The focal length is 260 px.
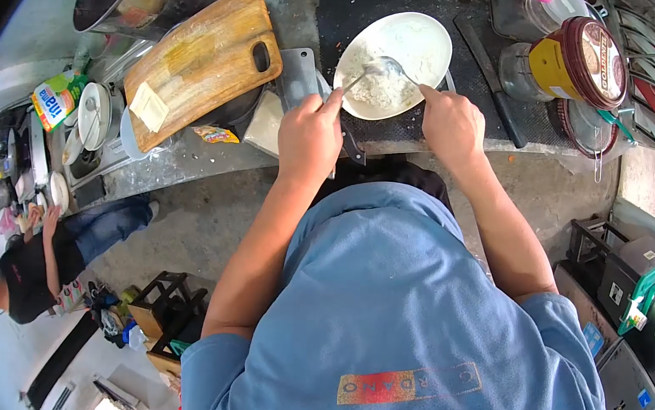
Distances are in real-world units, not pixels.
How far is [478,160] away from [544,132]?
0.324 m

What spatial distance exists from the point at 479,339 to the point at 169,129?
0.504m

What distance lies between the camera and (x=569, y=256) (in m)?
1.198

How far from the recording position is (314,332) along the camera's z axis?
200mm

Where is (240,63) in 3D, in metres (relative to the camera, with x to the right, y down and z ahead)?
(-0.127, -0.204, 0.320)

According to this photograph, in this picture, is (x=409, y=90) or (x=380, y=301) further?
(x=409, y=90)

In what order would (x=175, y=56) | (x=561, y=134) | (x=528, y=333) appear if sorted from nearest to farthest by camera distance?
(x=528, y=333) < (x=175, y=56) < (x=561, y=134)

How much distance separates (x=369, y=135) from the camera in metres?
0.484

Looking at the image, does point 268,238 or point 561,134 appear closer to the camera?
point 268,238

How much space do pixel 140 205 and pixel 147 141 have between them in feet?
4.578

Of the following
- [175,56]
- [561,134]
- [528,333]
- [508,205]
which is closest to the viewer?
[528,333]

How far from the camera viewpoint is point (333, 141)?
12.00 inches

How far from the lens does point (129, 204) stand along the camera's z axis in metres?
1.211

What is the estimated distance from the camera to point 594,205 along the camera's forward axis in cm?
113.8

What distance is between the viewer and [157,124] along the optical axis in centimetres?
36.4

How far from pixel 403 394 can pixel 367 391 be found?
0.024 metres

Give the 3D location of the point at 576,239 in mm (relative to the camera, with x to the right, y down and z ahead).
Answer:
(1669, 181, 1141)

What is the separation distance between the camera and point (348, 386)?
0.145 meters

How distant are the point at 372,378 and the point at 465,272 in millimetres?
164

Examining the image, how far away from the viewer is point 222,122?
19.35 inches

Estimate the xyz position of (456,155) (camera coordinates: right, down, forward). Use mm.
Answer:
(152, -63, 282)

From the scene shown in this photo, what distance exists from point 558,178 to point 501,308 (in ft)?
5.096

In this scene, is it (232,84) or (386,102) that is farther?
(386,102)
